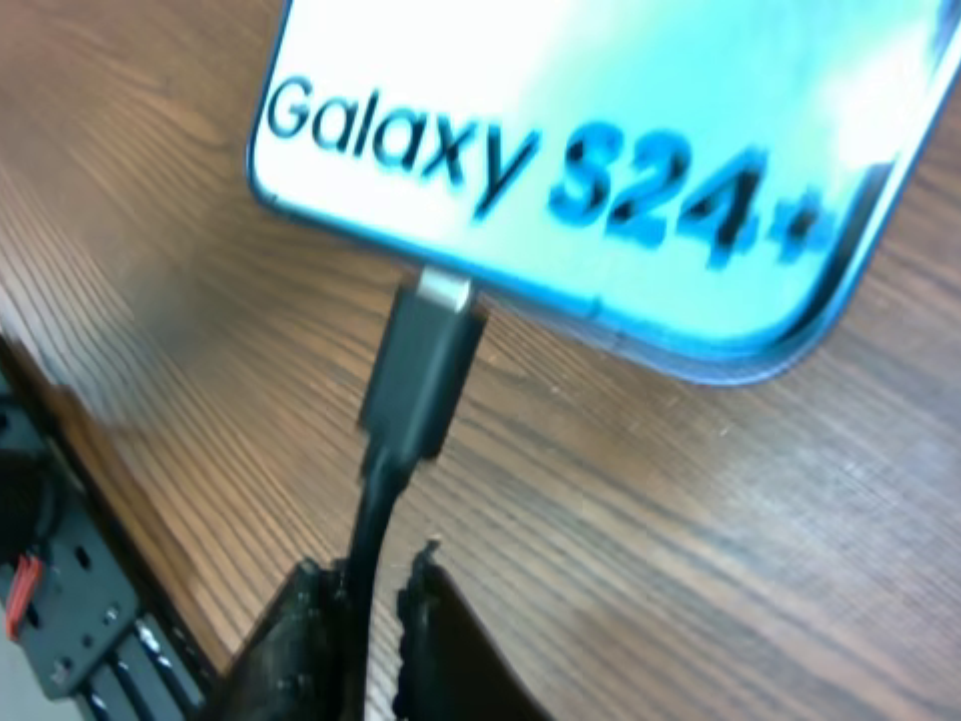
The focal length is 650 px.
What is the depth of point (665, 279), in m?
0.062
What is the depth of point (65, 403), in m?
0.409
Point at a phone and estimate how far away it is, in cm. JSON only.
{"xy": [633, 157], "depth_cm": 6.5}
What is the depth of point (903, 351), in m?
0.241
